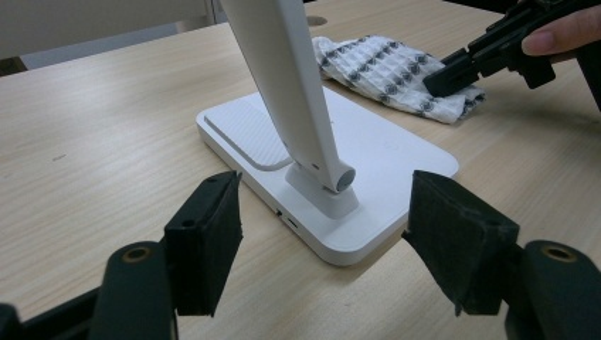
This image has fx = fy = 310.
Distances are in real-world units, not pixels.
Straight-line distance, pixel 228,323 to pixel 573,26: 11 inches.
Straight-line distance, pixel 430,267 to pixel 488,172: 6 inches.
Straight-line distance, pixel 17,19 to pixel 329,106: 58 inches.
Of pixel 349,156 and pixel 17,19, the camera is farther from pixel 17,19.
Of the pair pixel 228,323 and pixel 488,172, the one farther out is pixel 488,172.
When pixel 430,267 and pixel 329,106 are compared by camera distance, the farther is pixel 329,106.
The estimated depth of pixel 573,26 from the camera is 8 inches.
